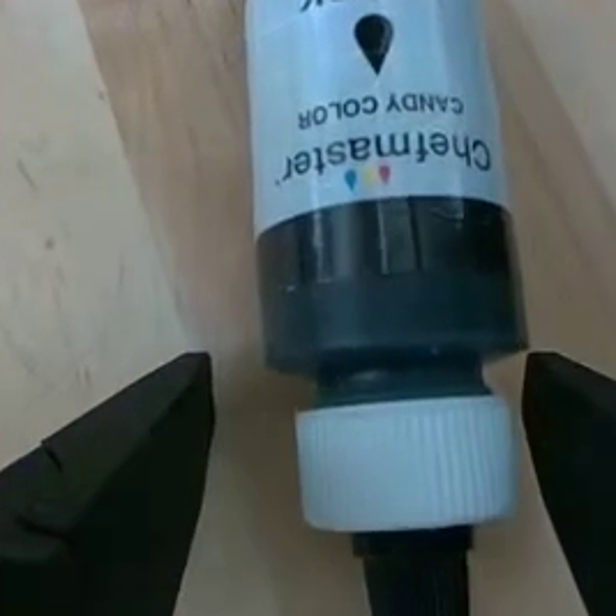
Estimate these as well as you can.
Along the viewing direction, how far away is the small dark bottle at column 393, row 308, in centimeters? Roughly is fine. 9 cm
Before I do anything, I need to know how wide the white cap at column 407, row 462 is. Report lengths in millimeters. 14 mm
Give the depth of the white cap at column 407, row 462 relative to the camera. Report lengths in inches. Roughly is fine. 3 in
